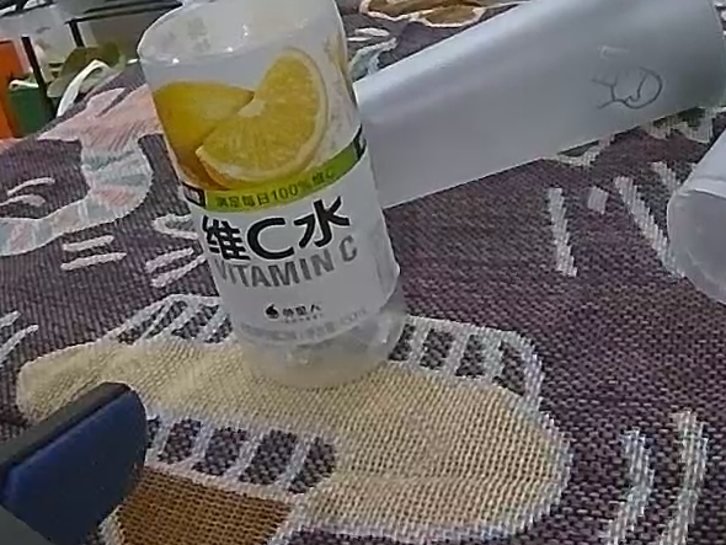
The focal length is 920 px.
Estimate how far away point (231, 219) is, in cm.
27.4
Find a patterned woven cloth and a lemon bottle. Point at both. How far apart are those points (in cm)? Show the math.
Patterned woven cloth: pixel (528, 479), depth ≈ 25.9 cm
Lemon bottle: pixel (249, 68), depth ≈ 25.2 cm
Gap in the image plane ≈ 14.3 cm
Depth gap = 25.9 - 25.2 = 0.7 cm
Straight-line distance = √(gap in the image plane² + depth gap²) = √(14.3² + 0.7²) = 14.3 cm
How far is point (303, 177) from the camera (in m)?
0.271
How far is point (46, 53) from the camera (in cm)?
230.6
